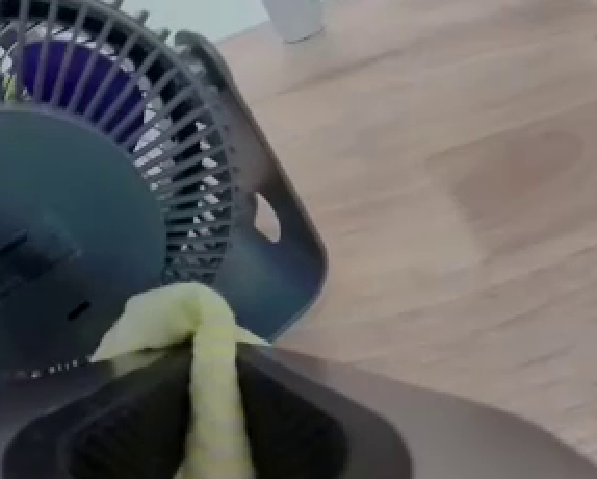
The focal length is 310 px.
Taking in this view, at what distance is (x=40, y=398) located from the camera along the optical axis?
0.053 metres

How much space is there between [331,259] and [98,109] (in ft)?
0.448

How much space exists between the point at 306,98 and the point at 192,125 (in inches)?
8.67

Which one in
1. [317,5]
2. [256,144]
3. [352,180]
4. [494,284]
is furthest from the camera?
[317,5]

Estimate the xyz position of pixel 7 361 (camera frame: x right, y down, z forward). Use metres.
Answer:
(-0.085, 0.042, 0.068)

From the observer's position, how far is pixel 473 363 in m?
0.128

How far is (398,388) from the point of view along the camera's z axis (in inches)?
3.25

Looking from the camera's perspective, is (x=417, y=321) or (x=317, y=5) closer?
(x=417, y=321)

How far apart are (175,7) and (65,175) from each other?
99.7 centimetres

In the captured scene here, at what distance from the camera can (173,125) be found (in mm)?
76

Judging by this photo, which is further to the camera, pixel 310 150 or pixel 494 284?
pixel 310 150

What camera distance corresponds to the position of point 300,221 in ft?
0.455

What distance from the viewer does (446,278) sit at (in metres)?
0.151

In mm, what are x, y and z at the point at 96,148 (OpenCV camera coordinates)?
(-48, -21, 62)

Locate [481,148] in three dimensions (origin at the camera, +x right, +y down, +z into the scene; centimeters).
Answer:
(11.5, -5.2, 18.5)

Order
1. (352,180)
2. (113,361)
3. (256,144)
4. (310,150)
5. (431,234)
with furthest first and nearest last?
(310,150), (352,180), (431,234), (256,144), (113,361)

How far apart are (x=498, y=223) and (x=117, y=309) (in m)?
0.177

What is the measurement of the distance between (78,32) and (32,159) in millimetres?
32

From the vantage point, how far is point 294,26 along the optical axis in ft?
1.156

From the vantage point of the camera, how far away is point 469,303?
0.466 ft

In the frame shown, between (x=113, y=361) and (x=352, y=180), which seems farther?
(x=352, y=180)

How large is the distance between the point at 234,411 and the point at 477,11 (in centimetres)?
42.7

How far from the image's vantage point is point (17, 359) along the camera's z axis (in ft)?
0.232
